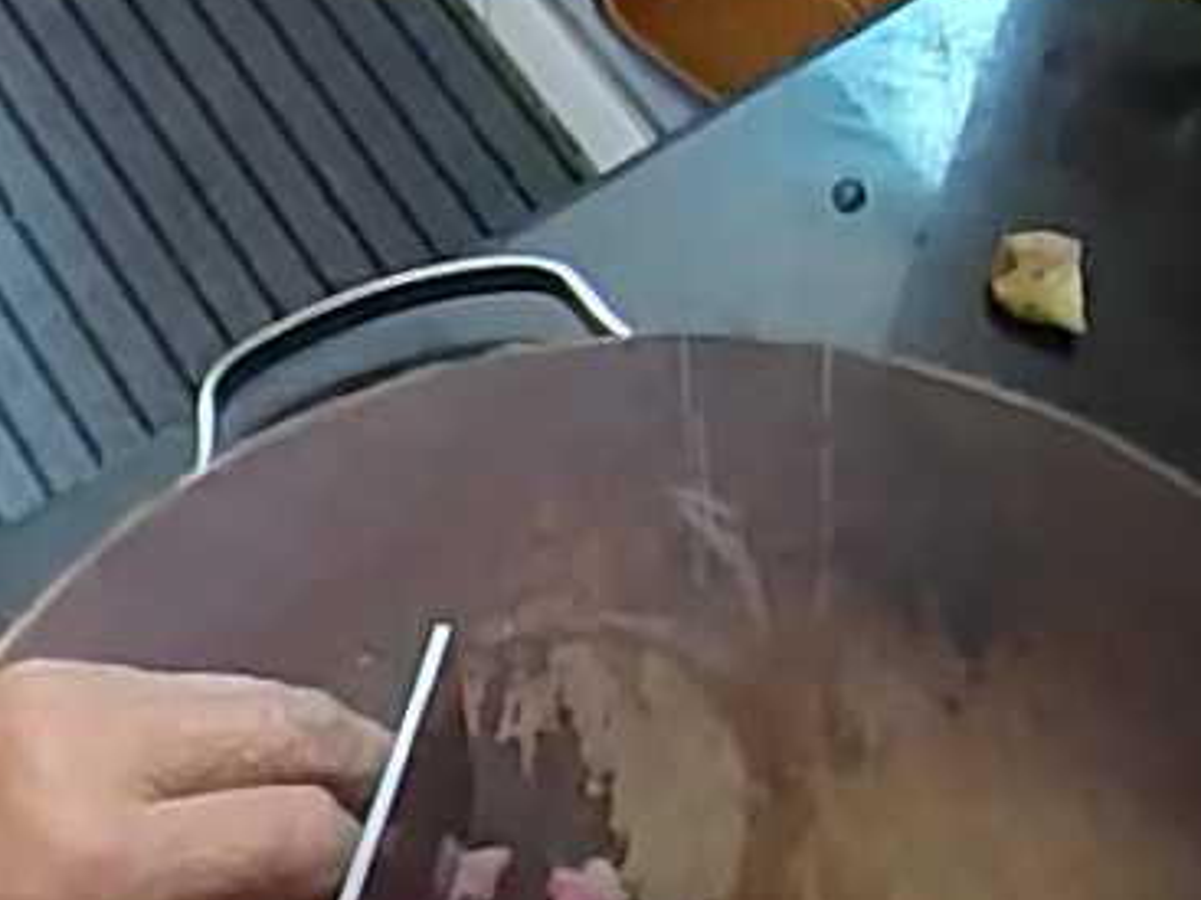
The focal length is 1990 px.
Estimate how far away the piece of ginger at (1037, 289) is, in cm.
49.9
